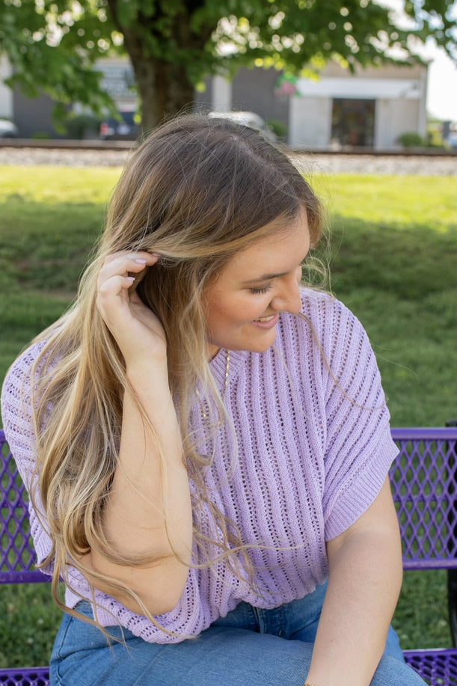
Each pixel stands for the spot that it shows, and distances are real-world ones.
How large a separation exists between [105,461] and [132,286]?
317 mm

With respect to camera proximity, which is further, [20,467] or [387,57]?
[387,57]

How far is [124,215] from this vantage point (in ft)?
5.48

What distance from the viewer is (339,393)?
190cm

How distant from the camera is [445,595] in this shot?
11.2 ft

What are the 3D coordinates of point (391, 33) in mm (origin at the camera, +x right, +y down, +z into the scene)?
(1268, -2406, 7429)

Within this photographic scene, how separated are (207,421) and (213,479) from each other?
0.38 feet

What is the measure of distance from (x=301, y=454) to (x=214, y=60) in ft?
21.1

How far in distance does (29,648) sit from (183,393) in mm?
1565

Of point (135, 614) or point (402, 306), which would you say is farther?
point (402, 306)

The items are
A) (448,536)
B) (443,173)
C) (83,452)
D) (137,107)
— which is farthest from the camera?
(443,173)

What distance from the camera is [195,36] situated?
25.7ft

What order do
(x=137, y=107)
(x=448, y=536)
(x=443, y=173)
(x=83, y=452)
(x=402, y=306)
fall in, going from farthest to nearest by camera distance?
(x=443, y=173) > (x=137, y=107) > (x=402, y=306) > (x=448, y=536) > (x=83, y=452)

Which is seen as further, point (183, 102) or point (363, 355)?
point (183, 102)

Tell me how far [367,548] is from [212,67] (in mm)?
6700

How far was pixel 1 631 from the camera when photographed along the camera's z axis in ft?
9.96

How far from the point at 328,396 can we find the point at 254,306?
0.34m

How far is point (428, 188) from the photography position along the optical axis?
12786 millimetres

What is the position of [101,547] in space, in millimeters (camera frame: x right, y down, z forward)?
(-222, 358, 1629)

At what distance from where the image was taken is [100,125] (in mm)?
33921

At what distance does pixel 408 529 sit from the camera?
2.46 metres

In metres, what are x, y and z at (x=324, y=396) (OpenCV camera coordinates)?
(0.19, 0.11, 1.90)

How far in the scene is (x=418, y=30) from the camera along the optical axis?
727 centimetres
